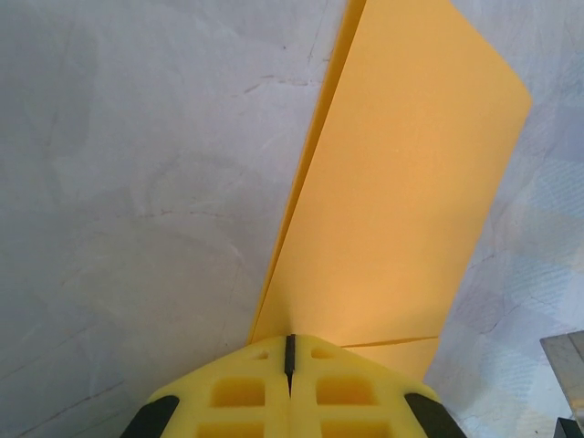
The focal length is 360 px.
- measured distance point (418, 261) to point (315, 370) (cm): 6.9
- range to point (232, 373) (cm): 7.0
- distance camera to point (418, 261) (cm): 12.5
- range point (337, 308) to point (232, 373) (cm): 4.2
